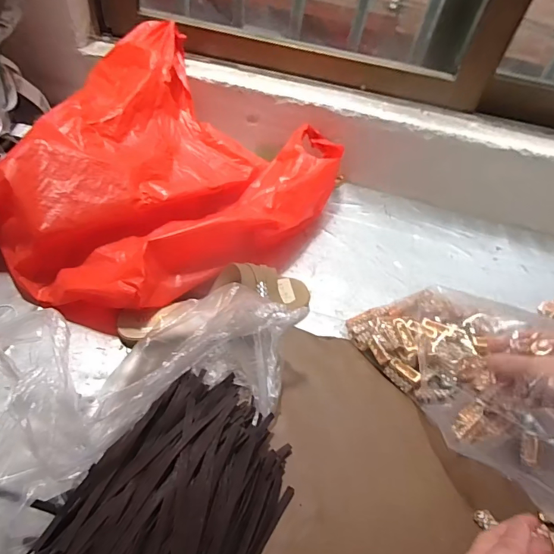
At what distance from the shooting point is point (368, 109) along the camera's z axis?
70.7 centimetres

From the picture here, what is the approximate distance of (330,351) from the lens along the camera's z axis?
1.680ft

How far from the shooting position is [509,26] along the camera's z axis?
2.113 feet

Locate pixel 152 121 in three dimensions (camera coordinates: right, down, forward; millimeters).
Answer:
(-182, -217, 620)

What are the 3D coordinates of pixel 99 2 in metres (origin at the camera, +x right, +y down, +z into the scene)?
(-0.299, -0.443, 0.734)

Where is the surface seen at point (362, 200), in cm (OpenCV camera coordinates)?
(13.7, -11.8, 74.1)

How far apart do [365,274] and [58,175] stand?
0.423m

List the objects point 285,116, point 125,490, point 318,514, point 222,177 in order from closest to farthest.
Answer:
point 125,490 → point 318,514 → point 222,177 → point 285,116

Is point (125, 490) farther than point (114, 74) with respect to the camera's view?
No

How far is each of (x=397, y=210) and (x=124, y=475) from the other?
589 mm

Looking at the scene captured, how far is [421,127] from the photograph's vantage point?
2.271 feet

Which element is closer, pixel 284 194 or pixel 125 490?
pixel 125 490

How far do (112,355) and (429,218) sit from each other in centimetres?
54.1

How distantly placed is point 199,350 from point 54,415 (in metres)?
0.133

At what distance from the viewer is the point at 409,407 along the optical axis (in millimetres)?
474

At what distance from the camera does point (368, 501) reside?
0.393 meters

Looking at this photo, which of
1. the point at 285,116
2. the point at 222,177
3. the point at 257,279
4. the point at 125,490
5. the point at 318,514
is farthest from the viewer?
the point at 285,116

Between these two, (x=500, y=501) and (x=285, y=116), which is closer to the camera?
(x=500, y=501)

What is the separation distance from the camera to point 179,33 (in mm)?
712

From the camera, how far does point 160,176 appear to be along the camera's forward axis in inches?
23.09

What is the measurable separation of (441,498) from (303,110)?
0.581 meters

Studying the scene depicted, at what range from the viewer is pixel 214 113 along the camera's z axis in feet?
2.457

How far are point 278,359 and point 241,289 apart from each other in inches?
3.41
